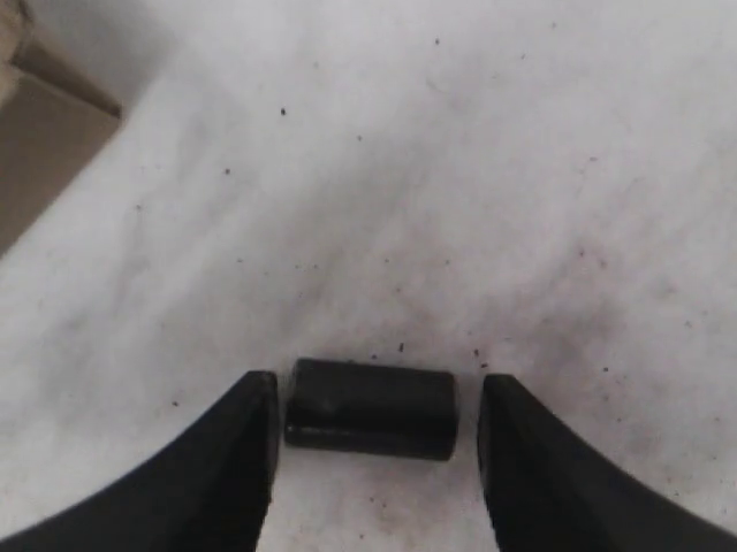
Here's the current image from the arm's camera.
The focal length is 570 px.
What depth would a depth sensor at the camera report for the spot at column 288, row 334, in centimeters? Digits only.
Answer:
12.8
Please estimate how far the spot at column 400, row 476 lies from the spot at column 694, row 301. Give it in centimeters. Digits only.
Answer:
7.8
What distance is there between the spot at column 229, row 69 and the spot at column 458, row 32, in centimeters? Digits only.
Answer:
5.2
Of the two, the spot at column 400, row 476 and the spot at column 63, row 97, which is closest to the camera?
Answer:
spot at column 63, row 97
If I'm looking through this camera, how far away is the spot at column 645, row 443, in centimeters? Digits only.
Answer:
13.0
What's the depth of the spot at column 694, row 301 in this frame, in centimeters? Digits only.
Answer:
13.0
